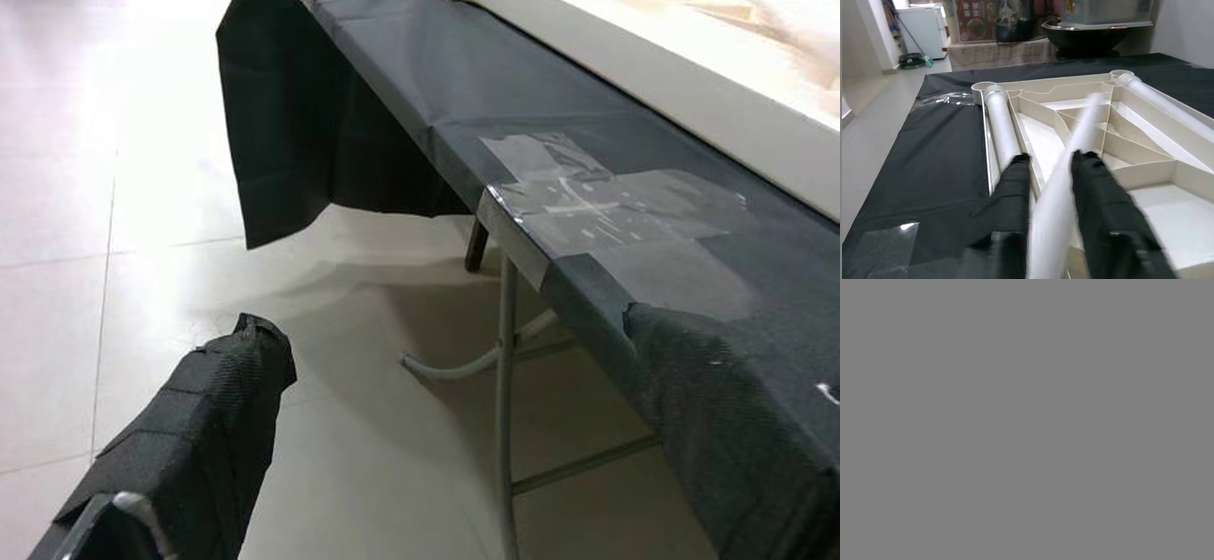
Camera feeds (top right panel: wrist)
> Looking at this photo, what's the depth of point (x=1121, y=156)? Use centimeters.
About 31.6 cm.
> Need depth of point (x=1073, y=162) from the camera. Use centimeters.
About 9.7 cm.
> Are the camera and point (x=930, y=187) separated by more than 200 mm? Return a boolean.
True
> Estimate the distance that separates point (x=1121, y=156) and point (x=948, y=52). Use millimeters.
About 1026 mm.
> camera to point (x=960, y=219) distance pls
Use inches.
About 10.4 in.
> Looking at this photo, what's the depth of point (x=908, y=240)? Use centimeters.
About 24.2 cm.
